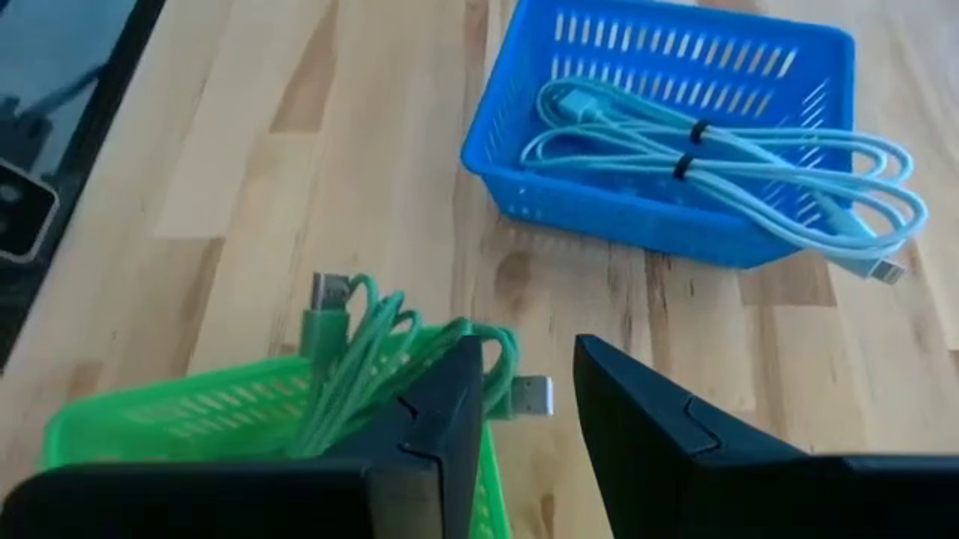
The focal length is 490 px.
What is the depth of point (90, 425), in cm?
17.7
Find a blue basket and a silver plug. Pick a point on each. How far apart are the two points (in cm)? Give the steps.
Blue basket: pixel (660, 119), depth ≈ 23.9 cm
Silver plug: pixel (532, 393), depth ≈ 15.0 cm
Gap in the image plane ≈ 13.4 cm
Depth gap = 23.9 - 15.0 = 8.9 cm
Straight-line distance = √(gap in the image plane² + depth gap²) = √(13.4² + 8.9²) = 16.1 cm
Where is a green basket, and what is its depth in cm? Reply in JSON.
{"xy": [150, 436], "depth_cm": 19.7}
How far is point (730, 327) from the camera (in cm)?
22.8
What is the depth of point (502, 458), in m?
0.213
